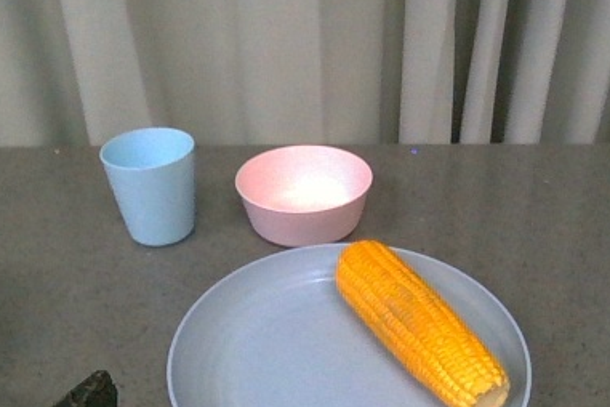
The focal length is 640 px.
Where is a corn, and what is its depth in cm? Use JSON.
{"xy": [420, 326], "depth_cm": 39.4}
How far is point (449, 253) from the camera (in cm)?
54.6
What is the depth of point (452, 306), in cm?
45.1
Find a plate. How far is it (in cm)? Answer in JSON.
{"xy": [293, 398], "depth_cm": 40.5}
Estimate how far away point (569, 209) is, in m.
0.609
